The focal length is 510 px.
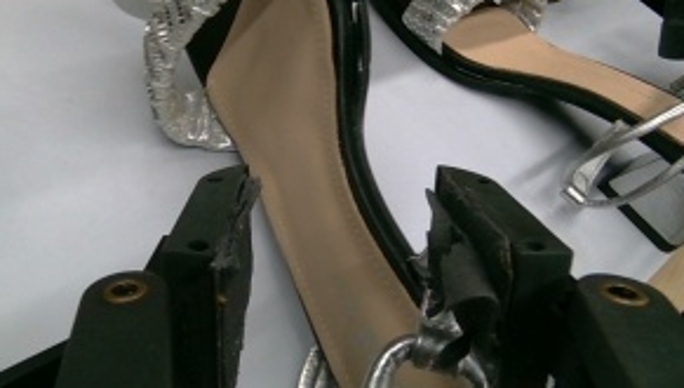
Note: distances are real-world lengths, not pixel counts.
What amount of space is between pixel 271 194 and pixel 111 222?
6.1 cm

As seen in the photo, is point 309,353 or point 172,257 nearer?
point 172,257

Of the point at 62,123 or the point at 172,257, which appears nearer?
the point at 172,257

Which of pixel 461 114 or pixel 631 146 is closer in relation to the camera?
pixel 461 114

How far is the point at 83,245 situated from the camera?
176 millimetres

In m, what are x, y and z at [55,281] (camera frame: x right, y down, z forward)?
(-0.097, 0.030, 0.165)

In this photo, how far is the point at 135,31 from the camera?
0.243 meters

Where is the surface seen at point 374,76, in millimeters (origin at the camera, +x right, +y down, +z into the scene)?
(18, -66, 288)

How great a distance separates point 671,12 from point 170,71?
368mm

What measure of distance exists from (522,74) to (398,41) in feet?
0.246

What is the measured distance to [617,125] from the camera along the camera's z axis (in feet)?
0.902

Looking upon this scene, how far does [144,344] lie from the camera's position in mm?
59

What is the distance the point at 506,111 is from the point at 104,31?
22.7cm

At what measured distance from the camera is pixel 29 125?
0.194 meters

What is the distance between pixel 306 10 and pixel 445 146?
0.414 feet

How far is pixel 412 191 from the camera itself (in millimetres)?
247

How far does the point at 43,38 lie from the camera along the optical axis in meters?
0.221

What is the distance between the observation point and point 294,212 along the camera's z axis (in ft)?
0.604

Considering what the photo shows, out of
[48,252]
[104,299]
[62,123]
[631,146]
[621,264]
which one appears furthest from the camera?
[631,146]

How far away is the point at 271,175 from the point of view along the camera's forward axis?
197 mm

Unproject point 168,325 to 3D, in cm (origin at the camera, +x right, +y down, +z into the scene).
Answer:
(-2.2, 1.7, 6.3)

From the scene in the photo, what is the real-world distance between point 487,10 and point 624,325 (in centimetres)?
31.3

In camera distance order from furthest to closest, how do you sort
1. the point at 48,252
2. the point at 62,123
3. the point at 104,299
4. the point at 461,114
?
the point at 461,114
the point at 62,123
the point at 48,252
the point at 104,299
